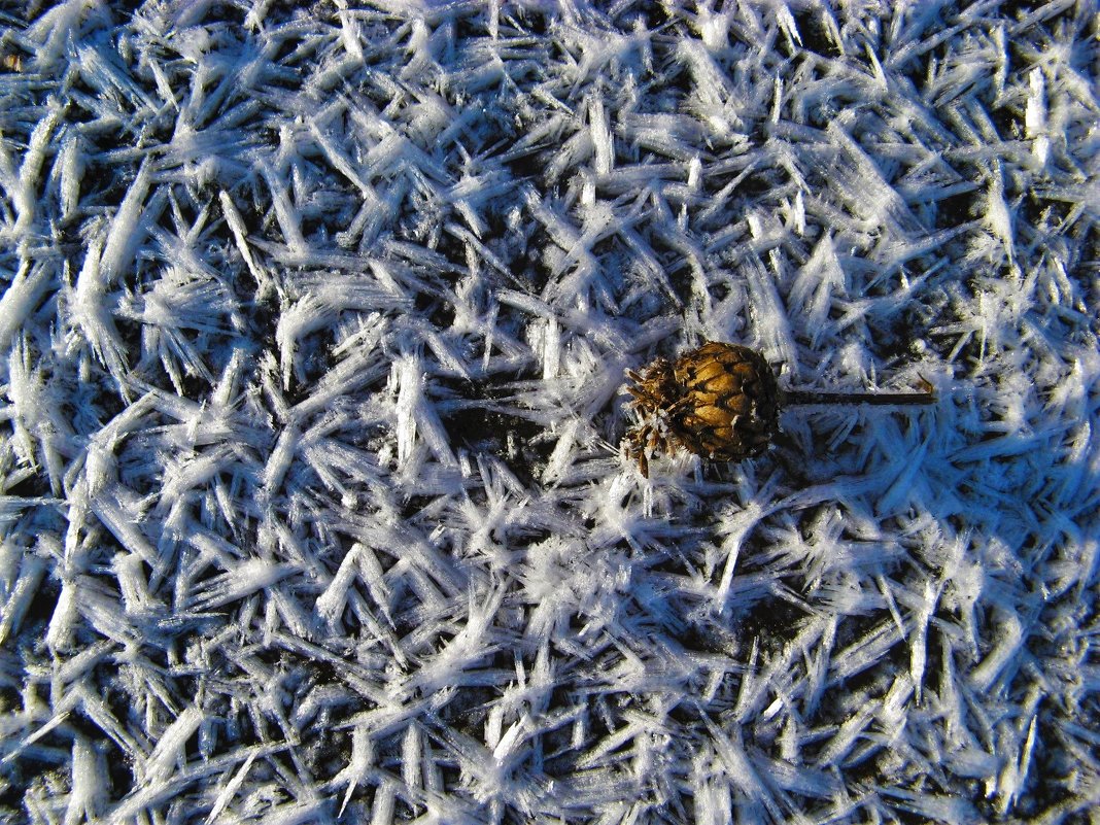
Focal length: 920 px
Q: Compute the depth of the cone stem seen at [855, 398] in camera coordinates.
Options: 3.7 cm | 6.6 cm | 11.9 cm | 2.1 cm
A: 11.9 cm
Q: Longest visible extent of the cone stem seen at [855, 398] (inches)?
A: 0.8 in
